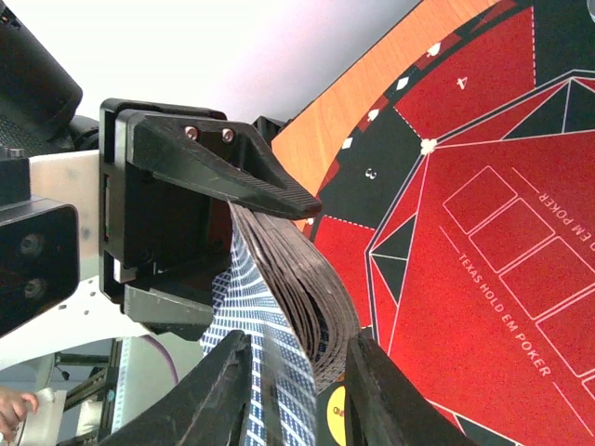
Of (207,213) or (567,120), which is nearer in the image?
(207,213)

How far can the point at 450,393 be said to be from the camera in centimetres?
25.5

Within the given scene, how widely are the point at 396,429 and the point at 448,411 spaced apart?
237mm

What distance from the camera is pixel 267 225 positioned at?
128 mm

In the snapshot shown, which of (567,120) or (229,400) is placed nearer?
(229,400)

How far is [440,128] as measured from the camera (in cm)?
32.5

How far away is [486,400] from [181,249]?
0.217m

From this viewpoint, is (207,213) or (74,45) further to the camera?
(74,45)

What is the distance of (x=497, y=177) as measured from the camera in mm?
273

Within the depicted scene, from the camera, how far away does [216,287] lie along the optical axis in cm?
15.6

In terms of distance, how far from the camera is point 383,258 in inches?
13.02

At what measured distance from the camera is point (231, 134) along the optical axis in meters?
0.174

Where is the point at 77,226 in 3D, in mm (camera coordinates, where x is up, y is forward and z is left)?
(-2, 149, 90)

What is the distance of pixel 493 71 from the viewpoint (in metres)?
0.301

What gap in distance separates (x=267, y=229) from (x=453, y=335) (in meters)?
0.205

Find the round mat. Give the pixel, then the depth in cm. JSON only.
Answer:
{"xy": [483, 307], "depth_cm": 25.5}

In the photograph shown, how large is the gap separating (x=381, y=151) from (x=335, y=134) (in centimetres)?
8.4

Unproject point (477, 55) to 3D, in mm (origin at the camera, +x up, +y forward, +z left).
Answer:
(146, 317, -159)
